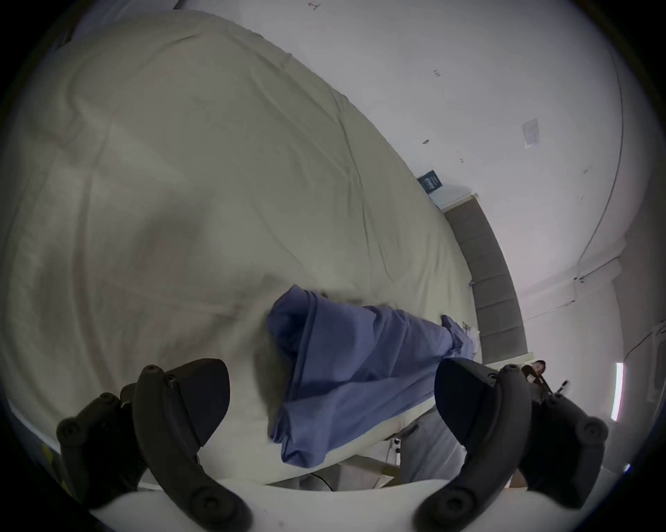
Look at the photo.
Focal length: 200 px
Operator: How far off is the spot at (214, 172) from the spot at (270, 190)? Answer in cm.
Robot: 5.7cm.
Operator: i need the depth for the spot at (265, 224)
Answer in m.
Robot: 0.158m.
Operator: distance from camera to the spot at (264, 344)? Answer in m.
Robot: 0.124m.
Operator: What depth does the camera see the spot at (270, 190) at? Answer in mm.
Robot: 174mm.
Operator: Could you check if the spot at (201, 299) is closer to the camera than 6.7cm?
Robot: No.
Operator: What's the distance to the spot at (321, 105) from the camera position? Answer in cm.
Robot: 36.5cm.
